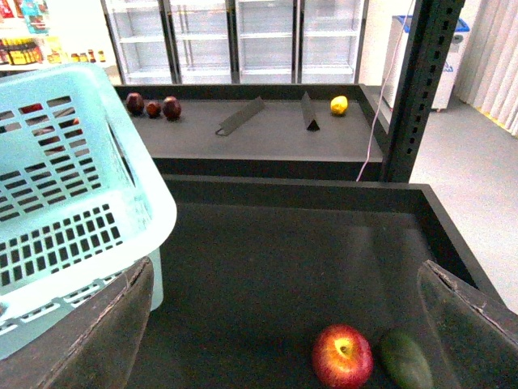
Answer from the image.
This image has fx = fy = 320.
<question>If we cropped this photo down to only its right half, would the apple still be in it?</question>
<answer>yes</answer>
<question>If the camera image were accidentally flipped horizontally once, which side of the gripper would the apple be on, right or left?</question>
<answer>left</answer>
